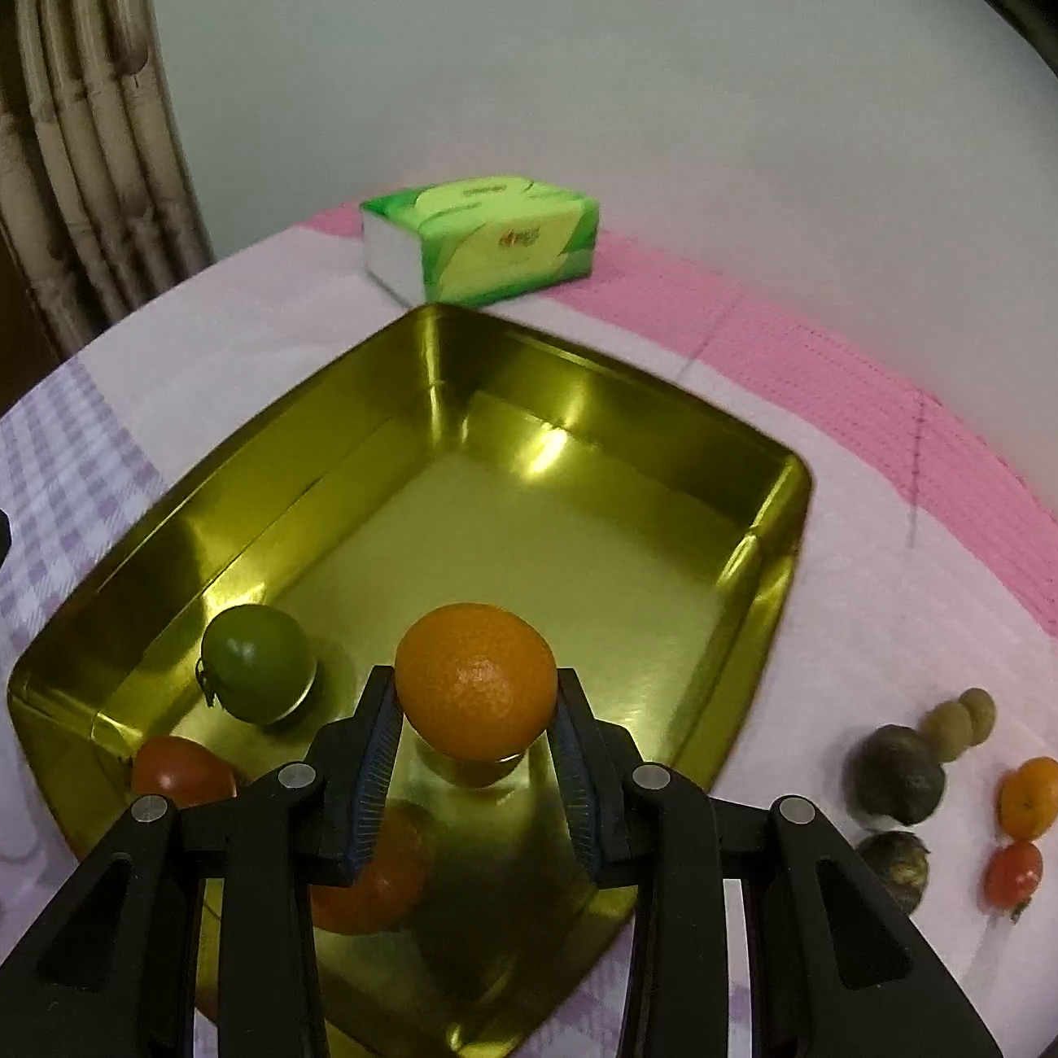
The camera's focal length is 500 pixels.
Operator: Assuming they are the same real size, which would fill less of this camera's frame, the green tissue pack seen at [479, 240] or the tomato seen at [177, 769]?
Robot: The green tissue pack.
Operator: Gust hitting the tomato seen at [177, 769] on its centre-facing side: would it move left or right in the photo?
Robot: Left.
Operator: If a second camera were placed far out along the first camera's view direction, facing back at it, which object would it see as more distant, the green tissue pack seen at [479, 240] or the tomato seen at [177, 769]?
Robot: The tomato.
Operator: After rotating the image 180 degrees, does the tomato seen at [177, 769] appear to the left of the green tissue pack seen at [479, 240]?
Robot: No.
Operator: Suppose the gripper picks items starting from the bottom of the frame and working up. Which of the tomato seen at [177, 769] or the green tissue pack seen at [479, 240] does it pick first?
Robot: The tomato.
